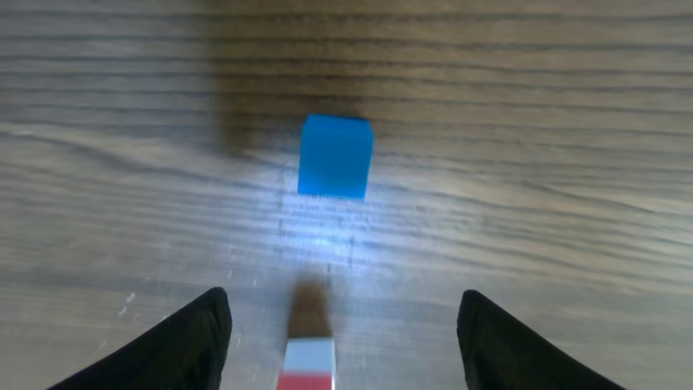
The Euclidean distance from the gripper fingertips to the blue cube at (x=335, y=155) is 2.2 inches.
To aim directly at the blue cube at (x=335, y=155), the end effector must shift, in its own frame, up.
